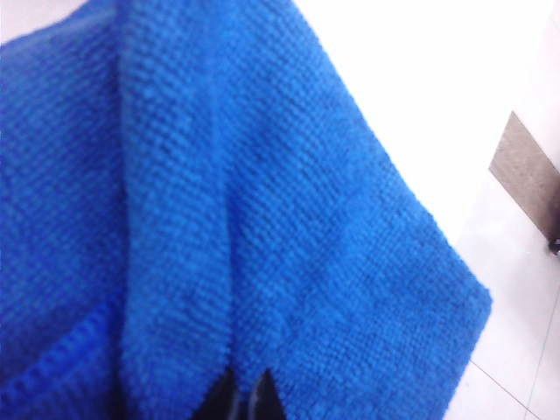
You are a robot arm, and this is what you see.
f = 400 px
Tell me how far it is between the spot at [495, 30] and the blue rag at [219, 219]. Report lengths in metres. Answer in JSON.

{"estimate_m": 0.170}

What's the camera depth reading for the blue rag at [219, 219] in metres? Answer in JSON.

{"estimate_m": 0.083}

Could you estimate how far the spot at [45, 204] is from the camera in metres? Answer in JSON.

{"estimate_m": 0.077}

